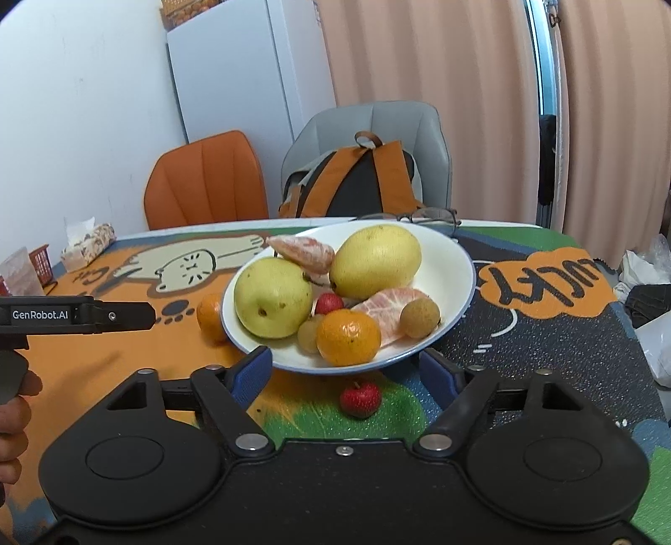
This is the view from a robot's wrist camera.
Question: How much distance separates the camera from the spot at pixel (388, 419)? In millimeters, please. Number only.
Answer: 176

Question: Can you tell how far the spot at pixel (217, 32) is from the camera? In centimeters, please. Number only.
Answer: 82.0

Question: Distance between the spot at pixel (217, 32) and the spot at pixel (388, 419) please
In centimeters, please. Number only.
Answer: 128.5

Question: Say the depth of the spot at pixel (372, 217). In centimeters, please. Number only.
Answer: 41.2

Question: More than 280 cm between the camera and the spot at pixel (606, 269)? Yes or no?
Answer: no

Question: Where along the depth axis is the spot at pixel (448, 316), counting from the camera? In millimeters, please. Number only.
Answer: 200

